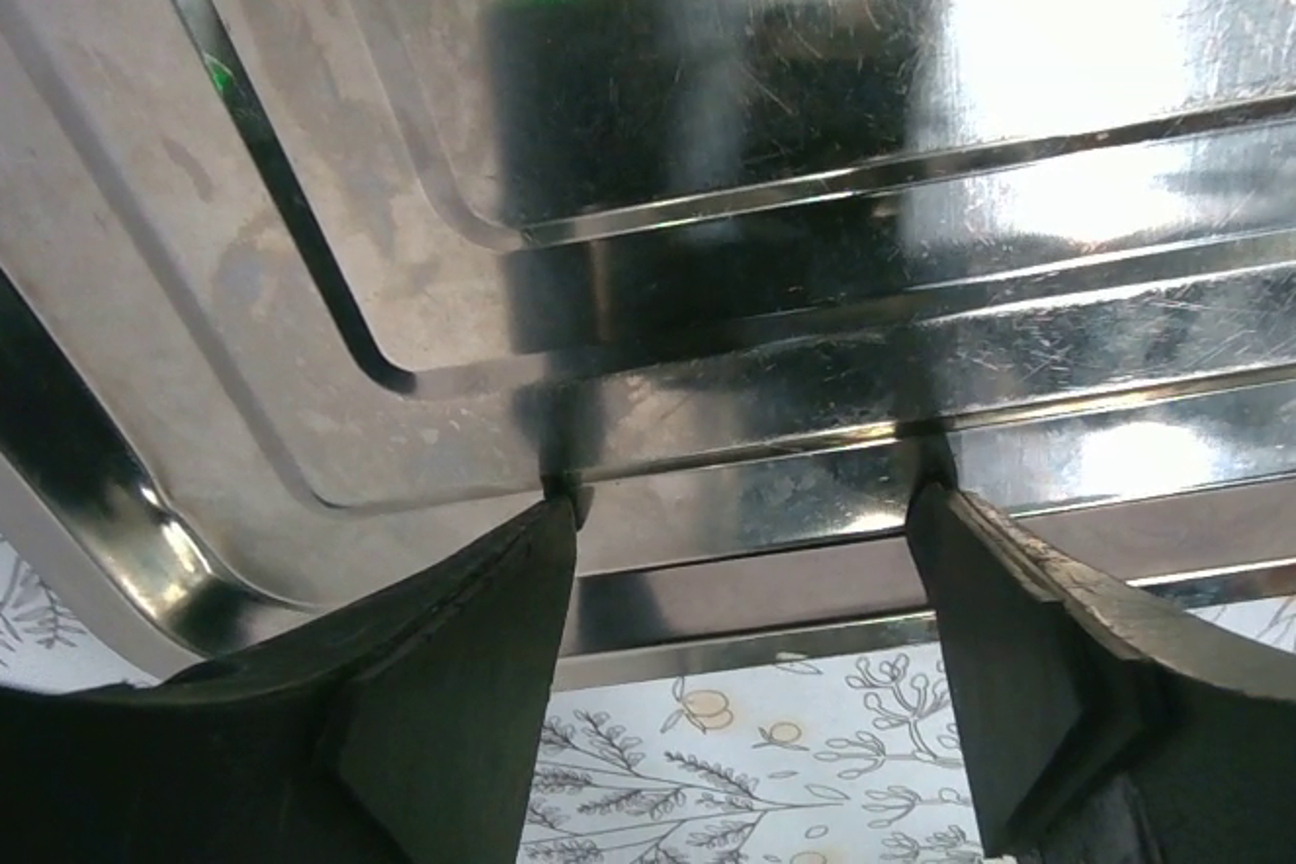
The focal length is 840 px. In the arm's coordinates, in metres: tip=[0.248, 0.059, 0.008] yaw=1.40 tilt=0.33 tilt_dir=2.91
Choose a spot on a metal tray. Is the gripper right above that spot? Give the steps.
Metal tray: pixel (448, 214)
Going straight down, the gripper lands at: (754, 506)
Gap right in the picture: about -0.044 m
Gap up in the picture: about 0.054 m
Picture right, in the arm's axes = (cos(yaw), sin(yaw)) = (cos(1.40), sin(1.40)) = (0.170, 0.985)
Picture up, in the arm's axes = (-sin(yaw), cos(yaw)) = (-0.985, 0.170)
Move = gap right * picture right + gap up * picture up = -0.044 * (0.170, 0.985) + 0.054 * (-0.985, 0.170) = (-0.061, -0.034) m
Goal = tip + move = (0.248, 0.059) + (-0.061, -0.034) = (0.187, 0.025) m
Distance to move = sqrt((-0.061)^2 + (-0.034)^2) = 0.070 m
Lined up (within 0.02 m)? 0.070 >= 0.02, so no
